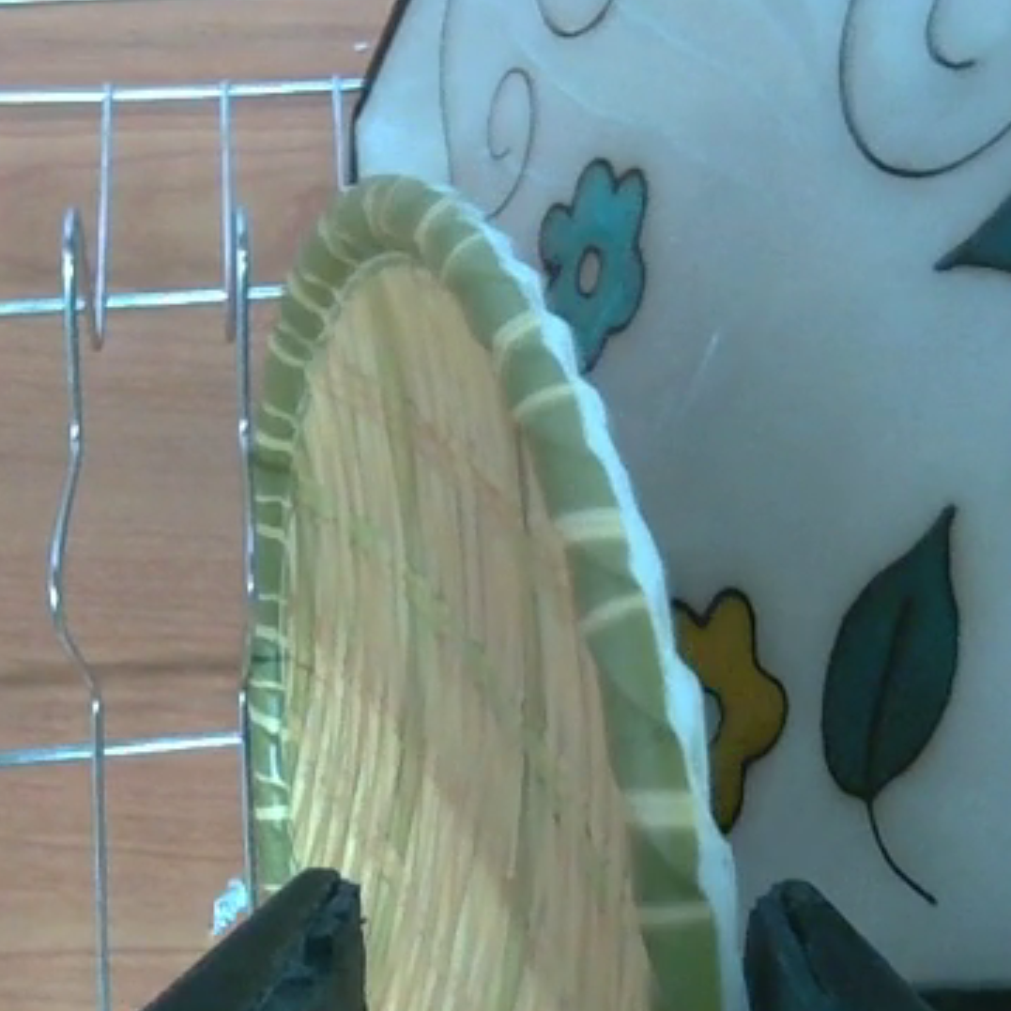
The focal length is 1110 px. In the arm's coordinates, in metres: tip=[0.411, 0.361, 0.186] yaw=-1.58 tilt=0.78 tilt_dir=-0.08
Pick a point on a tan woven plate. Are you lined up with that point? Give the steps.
Tan woven plate: pixel (480, 736)
Going straight down, the gripper lands at: (525, 900)
Offset right in the picture: about -0.008 m
Offset up in the picture: about 0.022 m
Picture right, in the arm's axes = (cos(yaw), sin(yaw)) = (cos(-1.58), sin(-1.58)) = (-0.009, -1.000)
Picture up, in the arm's axes = (-sin(yaw), cos(yaw)) = (1.000, -0.009)
Move = offset right * picture right + offset up * picture up = -0.008 * (-0.009, -1.000) + 0.022 * (1.000, -0.009) = (0.022, 0.008) m
Target = tip + move = (0.411, 0.361) + (0.022, 0.008) = (0.433, 0.369) m
Length of the move = sqrt(0.022^2 + 0.008^2) = 0.023 m
Lined up (within 0.02 m)? 0.023 >= 0.02, so no
